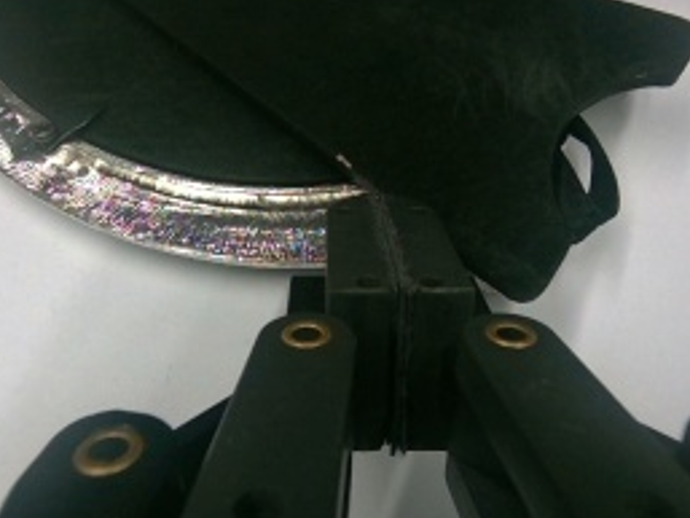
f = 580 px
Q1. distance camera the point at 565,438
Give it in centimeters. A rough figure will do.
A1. 6

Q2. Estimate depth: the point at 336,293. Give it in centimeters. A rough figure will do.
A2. 7

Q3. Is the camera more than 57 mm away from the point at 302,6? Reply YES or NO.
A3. YES

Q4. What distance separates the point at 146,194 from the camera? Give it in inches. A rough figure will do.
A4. 4

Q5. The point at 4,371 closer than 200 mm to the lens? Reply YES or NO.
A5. YES

